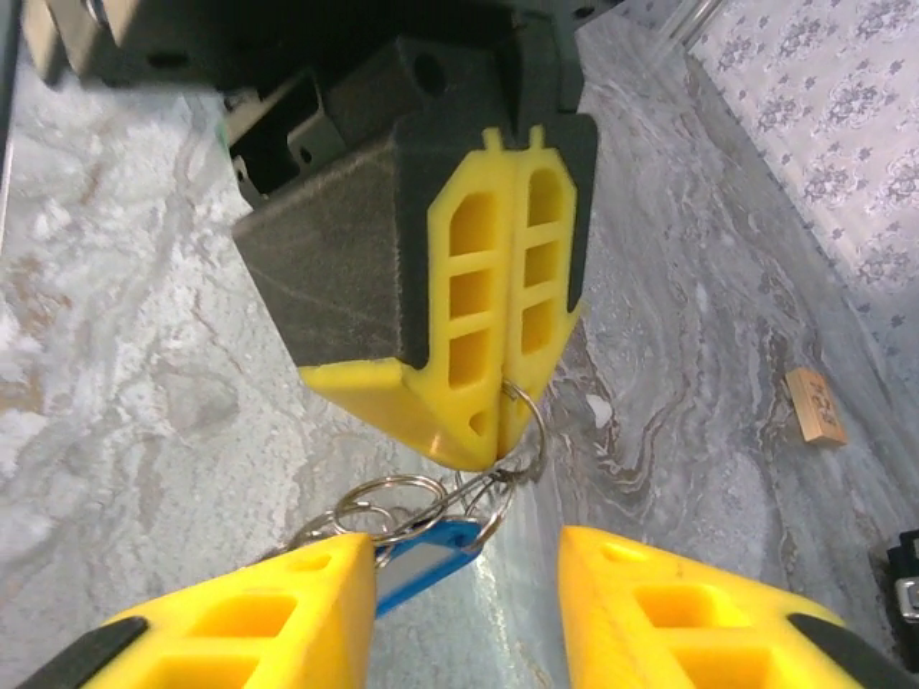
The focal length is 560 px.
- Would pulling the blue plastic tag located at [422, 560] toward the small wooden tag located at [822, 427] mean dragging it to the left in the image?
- No
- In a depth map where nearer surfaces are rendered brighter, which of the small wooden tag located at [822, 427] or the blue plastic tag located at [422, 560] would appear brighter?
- The blue plastic tag
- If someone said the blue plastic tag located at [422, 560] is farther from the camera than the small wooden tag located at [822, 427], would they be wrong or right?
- Wrong
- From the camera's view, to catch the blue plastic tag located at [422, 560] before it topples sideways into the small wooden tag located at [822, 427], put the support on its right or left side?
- Right
